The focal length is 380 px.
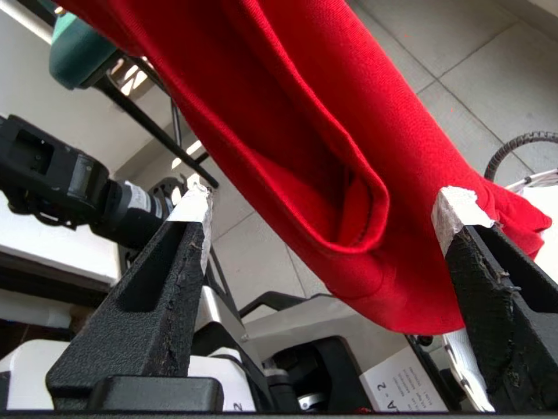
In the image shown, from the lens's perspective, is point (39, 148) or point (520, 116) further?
point (520, 116)

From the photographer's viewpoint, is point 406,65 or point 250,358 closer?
point 250,358

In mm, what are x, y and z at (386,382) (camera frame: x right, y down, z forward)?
(162, 259, 550)

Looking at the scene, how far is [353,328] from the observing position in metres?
0.620

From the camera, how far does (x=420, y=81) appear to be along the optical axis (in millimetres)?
1065

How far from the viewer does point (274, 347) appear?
2.246 feet

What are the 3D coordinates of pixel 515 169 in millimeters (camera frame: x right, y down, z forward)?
(532, -91, 809)

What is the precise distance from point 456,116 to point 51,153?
2.977ft

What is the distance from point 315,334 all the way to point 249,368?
0.241 metres

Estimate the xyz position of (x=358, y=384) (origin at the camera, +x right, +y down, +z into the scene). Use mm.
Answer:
(126, 274, 578)

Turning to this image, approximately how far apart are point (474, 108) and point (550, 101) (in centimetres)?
16.4

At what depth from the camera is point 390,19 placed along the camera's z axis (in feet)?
4.070

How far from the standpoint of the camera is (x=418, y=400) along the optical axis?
0.514 m

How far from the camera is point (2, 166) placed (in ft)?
1.273

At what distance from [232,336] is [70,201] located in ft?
0.818

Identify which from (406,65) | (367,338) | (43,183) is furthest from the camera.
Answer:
(406,65)

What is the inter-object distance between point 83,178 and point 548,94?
96.7 centimetres

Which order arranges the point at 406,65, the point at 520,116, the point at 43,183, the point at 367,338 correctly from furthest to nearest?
1. the point at 406,65
2. the point at 520,116
3. the point at 367,338
4. the point at 43,183

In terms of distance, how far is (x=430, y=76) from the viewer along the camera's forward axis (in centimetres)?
105.3

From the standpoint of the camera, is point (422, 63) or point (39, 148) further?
point (422, 63)

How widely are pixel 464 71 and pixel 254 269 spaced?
32.01 inches

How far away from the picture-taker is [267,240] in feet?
3.776

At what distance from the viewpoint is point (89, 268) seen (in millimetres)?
1569
